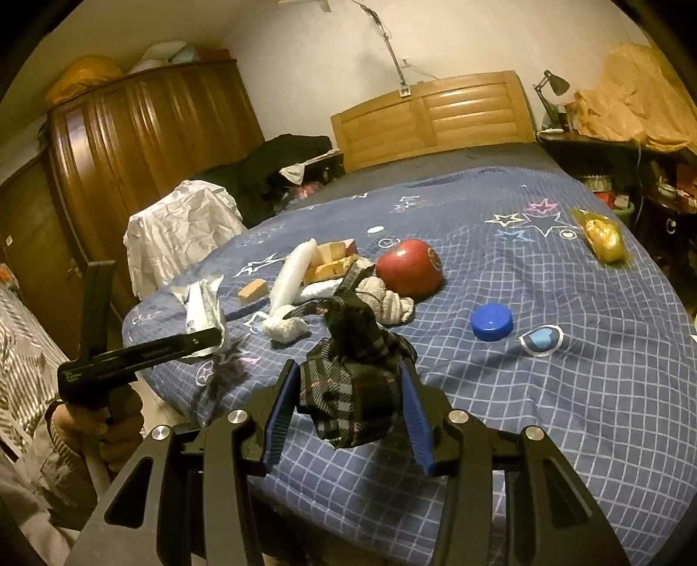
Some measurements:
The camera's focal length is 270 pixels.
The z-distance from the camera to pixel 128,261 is 121.0 centimetres.
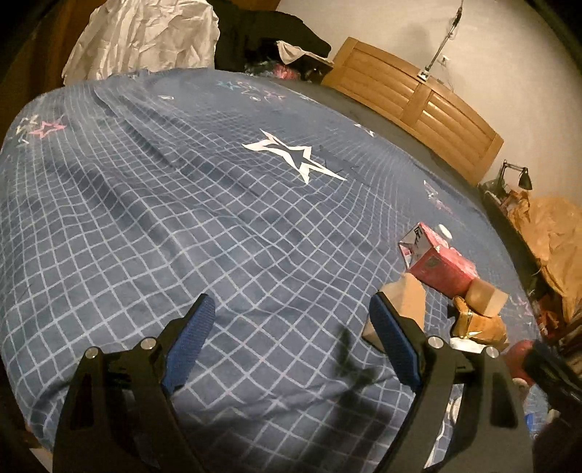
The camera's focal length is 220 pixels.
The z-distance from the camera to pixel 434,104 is 121.1 centimetres.
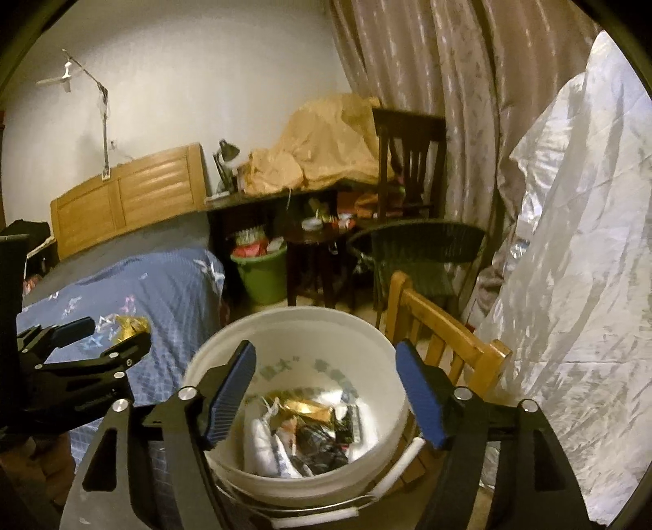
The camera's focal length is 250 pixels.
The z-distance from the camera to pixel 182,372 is 28.8 centimetres.
